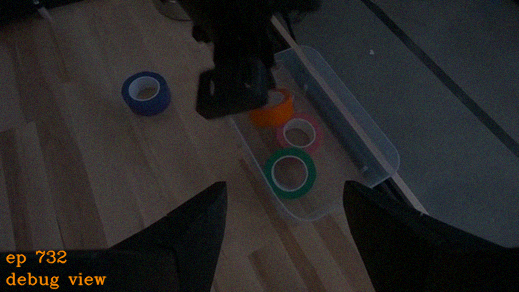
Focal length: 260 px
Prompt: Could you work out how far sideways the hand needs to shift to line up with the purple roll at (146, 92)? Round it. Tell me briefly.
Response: Estimate: 18 cm left.

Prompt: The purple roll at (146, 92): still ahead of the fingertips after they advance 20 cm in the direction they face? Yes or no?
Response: yes

